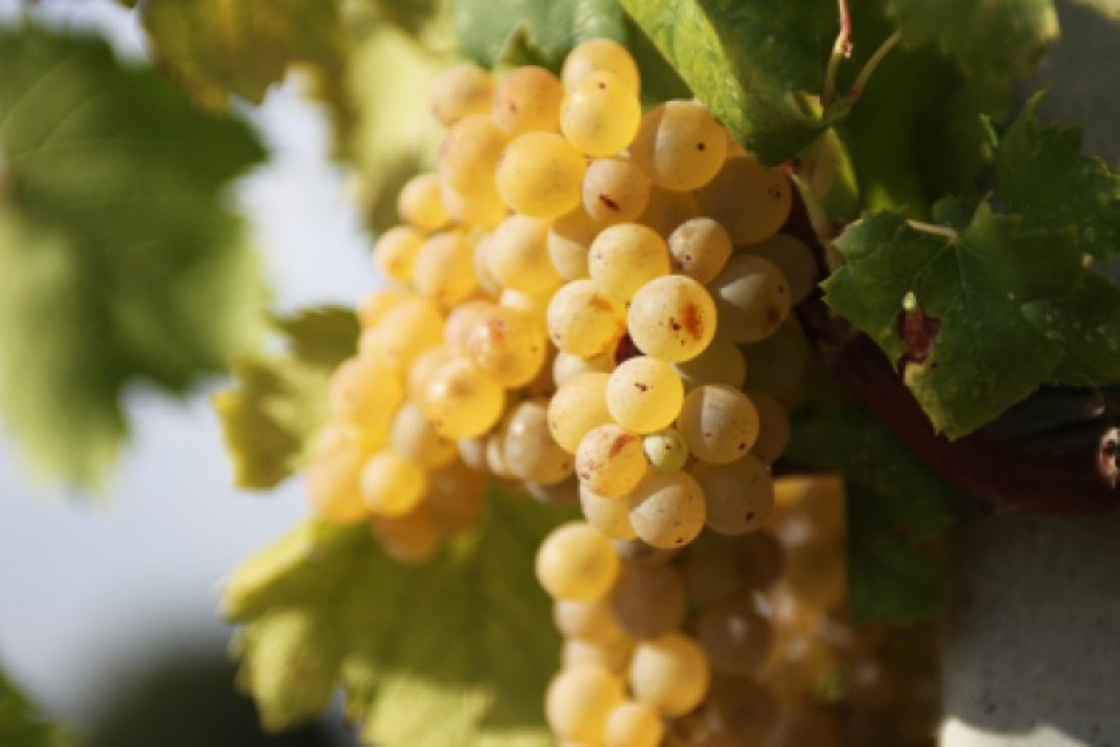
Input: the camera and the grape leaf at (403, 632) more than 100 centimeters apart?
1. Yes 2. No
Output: 2. No
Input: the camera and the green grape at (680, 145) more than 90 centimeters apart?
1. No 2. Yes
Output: 1. No
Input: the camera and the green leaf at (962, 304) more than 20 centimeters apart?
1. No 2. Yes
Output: 2. Yes
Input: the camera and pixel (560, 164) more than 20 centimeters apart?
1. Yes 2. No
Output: 1. Yes
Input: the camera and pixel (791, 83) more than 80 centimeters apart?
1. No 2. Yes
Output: 1. No
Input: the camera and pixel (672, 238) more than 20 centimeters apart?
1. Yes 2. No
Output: 1. Yes
